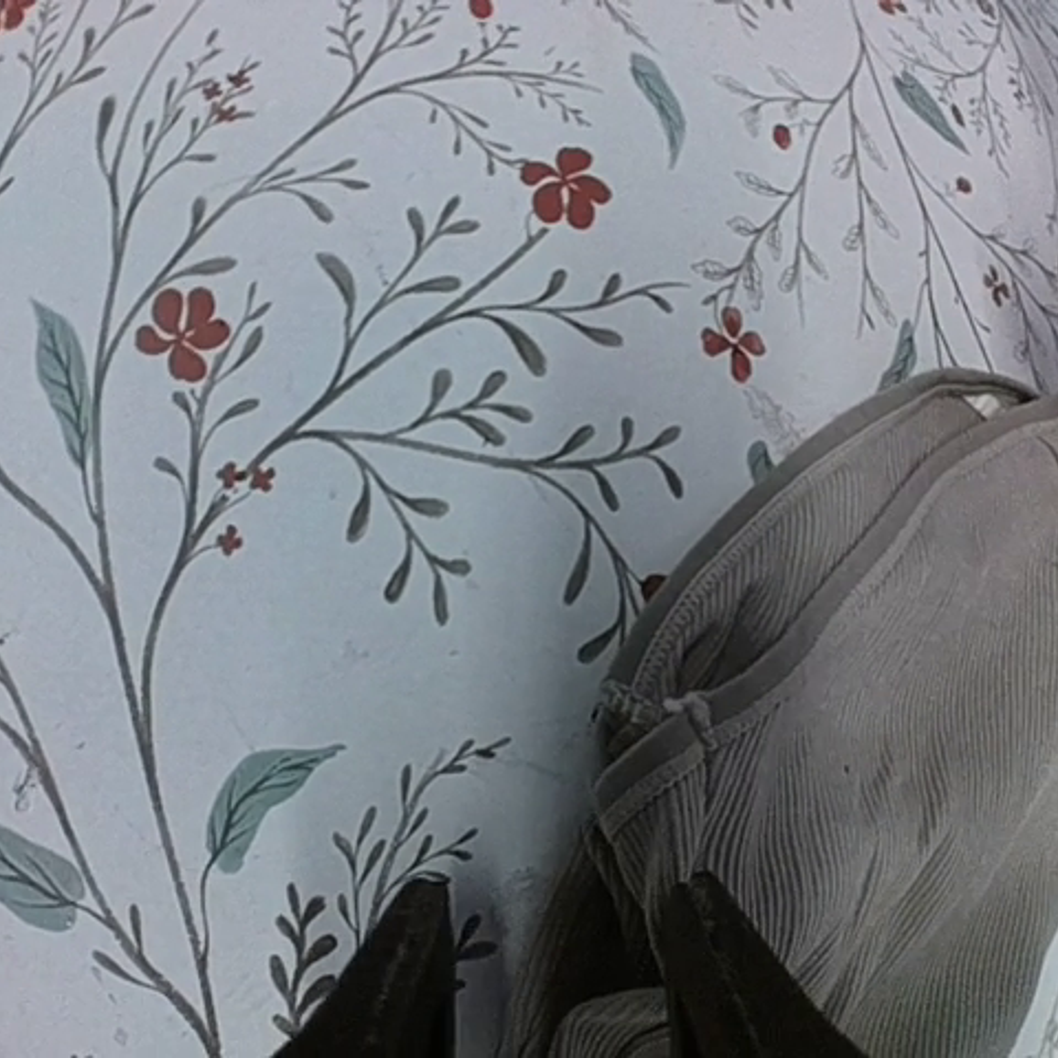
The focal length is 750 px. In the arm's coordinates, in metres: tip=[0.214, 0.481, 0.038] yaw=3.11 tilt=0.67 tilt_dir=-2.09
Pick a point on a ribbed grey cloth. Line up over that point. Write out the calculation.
Ribbed grey cloth: pixel (858, 710)
Spot straight below the gripper: (504, 854)
Error right in the image ≈ 0.066 m
Error up in the image ≈ 0.020 m
Image right, in the arm's axes = (cos(yaw), sin(yaw)) = (cos(3.11), sin(3.11)) = (-1.000, 0.032)
Image up, in the arm's axes = (-sin(yaw), cos(yaw)) = (-0.032, -1.000)
Move = error right × image right + error up × image up = 0.066 × (-1.000, 0.032) + 0.020 × (-0.032, -1.000) = (-0.067, -0.018) m
Goal = tip + move = (0.214, 0.481) + (-0.067, -0.018) = (0.147, 0.463) m
Length of the move = √((-0.067)² + (-0.018)²) = 0.069 m
Lined up before the move (within 0.02 m)? 0.069 ≥ 0.02, so no
